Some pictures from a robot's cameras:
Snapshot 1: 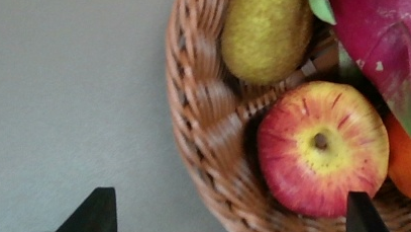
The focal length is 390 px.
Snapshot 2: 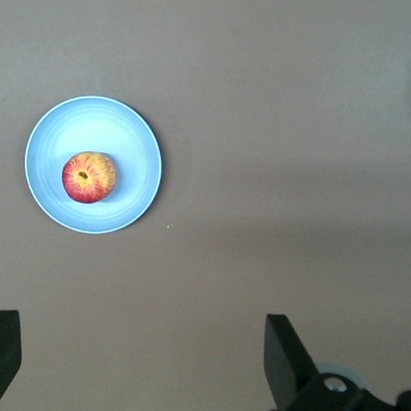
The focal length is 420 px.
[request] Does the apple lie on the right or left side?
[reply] Left.
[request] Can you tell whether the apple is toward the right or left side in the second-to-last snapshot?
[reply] Right.
